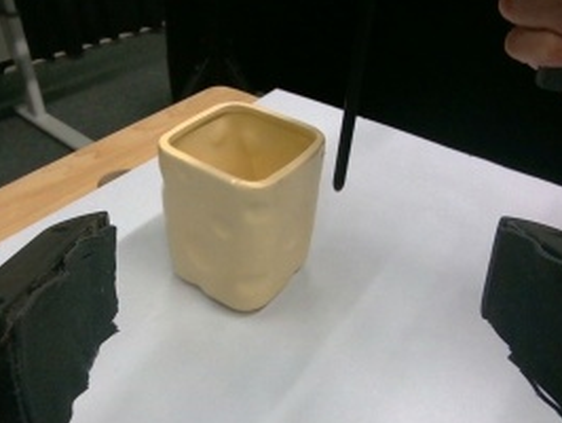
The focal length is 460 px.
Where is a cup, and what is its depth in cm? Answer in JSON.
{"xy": [239, 210], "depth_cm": 25.4}
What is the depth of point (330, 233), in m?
0.384
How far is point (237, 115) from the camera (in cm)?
31.7
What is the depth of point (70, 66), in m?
2.150
